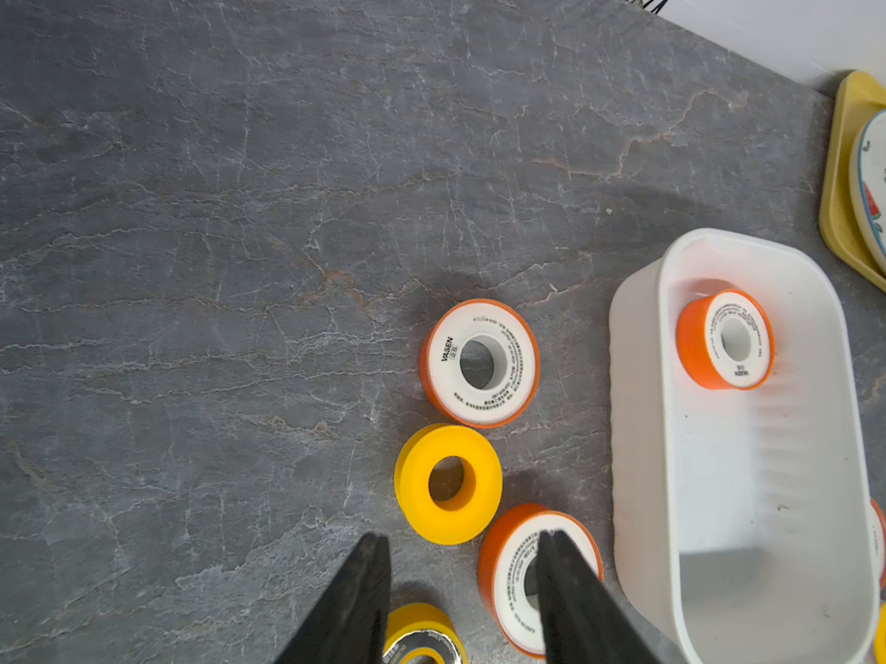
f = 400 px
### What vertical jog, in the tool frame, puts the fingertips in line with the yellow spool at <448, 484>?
Down: 103 millimeters.

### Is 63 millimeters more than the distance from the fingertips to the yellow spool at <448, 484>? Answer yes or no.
No.

